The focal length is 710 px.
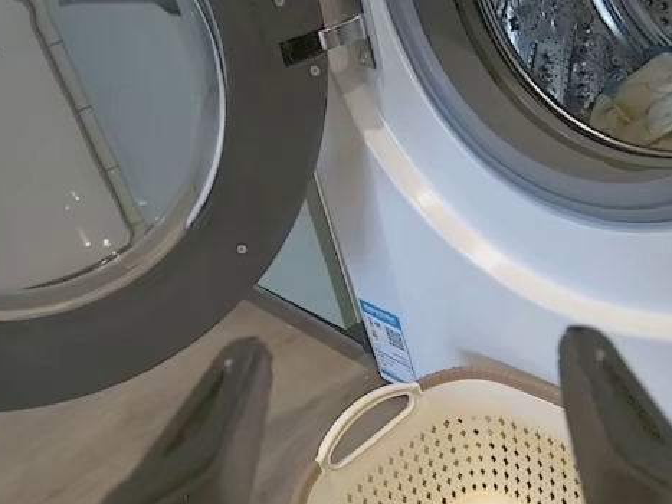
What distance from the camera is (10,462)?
0.924 meters

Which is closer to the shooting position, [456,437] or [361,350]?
[456,437]

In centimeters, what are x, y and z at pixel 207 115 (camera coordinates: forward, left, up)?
(50.1, 8.8, 9.4)

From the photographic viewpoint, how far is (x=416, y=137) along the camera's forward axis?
1.806ft

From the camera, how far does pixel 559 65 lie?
0.648 m

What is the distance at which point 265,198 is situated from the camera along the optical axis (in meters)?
0.541

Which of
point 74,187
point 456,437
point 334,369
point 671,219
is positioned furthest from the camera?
point 334,369

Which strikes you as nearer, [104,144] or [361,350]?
[104,144]

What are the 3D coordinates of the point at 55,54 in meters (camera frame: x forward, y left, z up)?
(0.460, 0.175, 0.123)

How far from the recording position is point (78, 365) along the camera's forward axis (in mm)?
528

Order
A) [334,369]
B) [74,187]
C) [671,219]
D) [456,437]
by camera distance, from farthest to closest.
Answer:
[334,369] > [456,437] > [74,187] > [671,219]

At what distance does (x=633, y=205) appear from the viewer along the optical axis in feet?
1.389

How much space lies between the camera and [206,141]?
50.8cm

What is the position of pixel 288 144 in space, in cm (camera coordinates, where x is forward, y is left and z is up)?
(53.5, 3.5, 7.9)

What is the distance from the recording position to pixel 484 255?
1.777 feet

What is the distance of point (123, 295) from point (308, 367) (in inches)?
17.22

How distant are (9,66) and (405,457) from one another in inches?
16.61

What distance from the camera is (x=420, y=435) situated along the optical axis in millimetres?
611

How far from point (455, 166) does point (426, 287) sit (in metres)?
0.138

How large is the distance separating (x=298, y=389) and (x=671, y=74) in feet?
1.853

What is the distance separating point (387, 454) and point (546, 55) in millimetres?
390

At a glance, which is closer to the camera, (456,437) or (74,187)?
(74,187)

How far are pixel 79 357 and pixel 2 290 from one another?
0.075m
